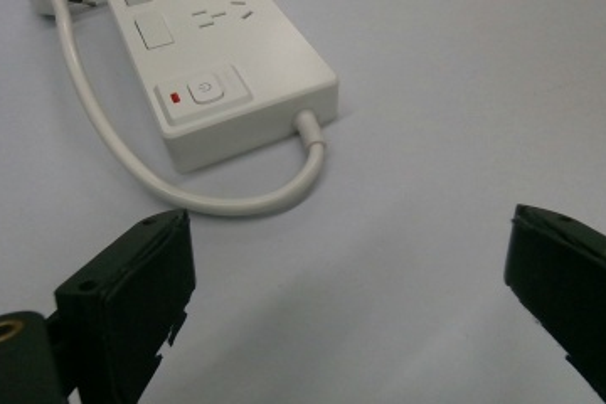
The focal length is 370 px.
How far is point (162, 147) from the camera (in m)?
0.181
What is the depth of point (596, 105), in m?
0.209
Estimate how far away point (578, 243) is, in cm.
7.3
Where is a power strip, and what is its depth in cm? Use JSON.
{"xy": [233, 71], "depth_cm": 17.3}
